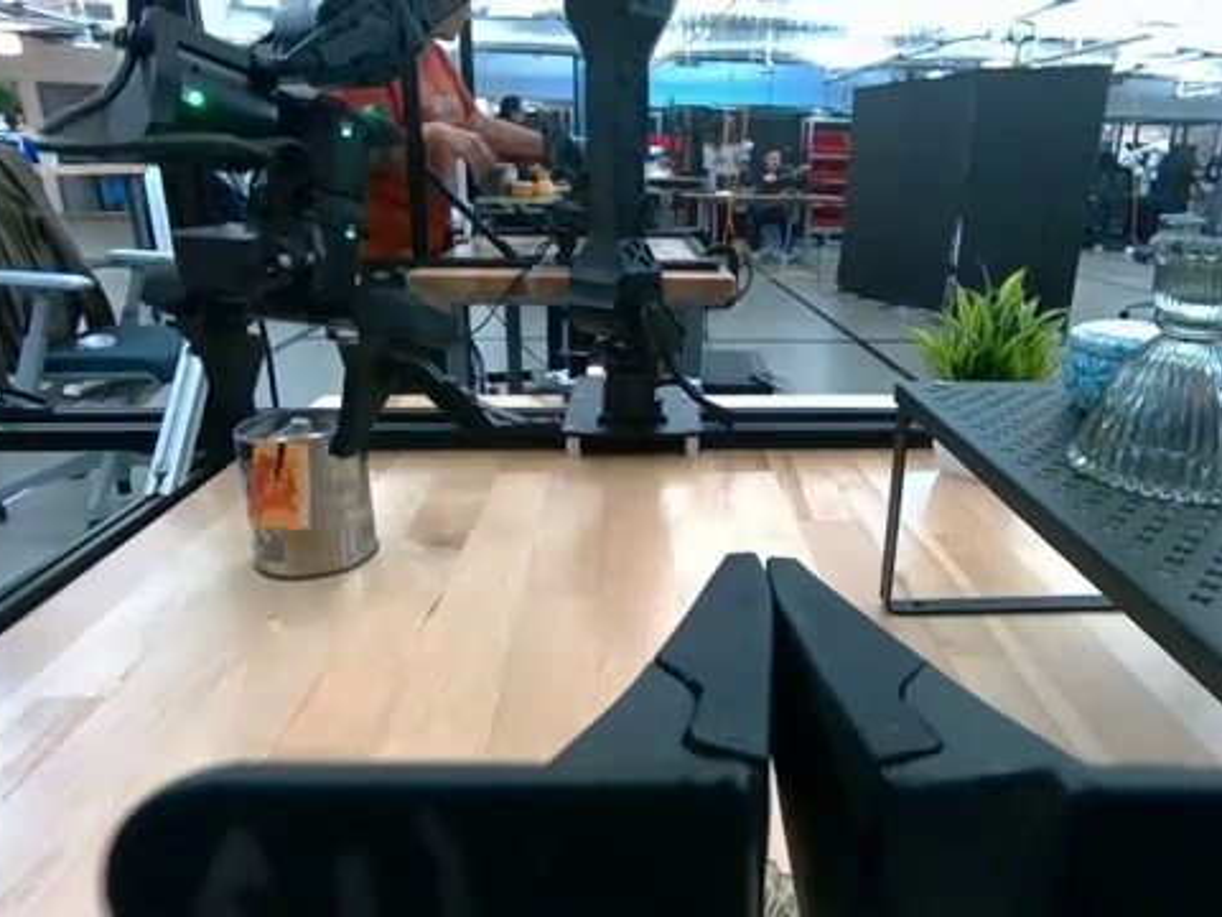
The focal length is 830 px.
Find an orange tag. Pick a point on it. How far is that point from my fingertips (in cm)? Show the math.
Where the fingertips would meet: at (772, 602), depth: about 10.9 cm
Orange tag: at (278, 469), depth: about 49.6 cm
Ahead = object depth - fingertip depth = 49.6 - 10.9 = 38.7 cm
Right of the fingertips: about -25.9 cm
Down from the fingertips: about -1.3 cm
Total distance = sqrt(ahead^2 + right^2 + down^2) = sqrt(38.7^2 + (-25.9)^2 + (-1.3)^2) = 46.6 cm
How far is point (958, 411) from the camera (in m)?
0.41
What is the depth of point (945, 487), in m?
0.69
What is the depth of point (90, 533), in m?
0.56
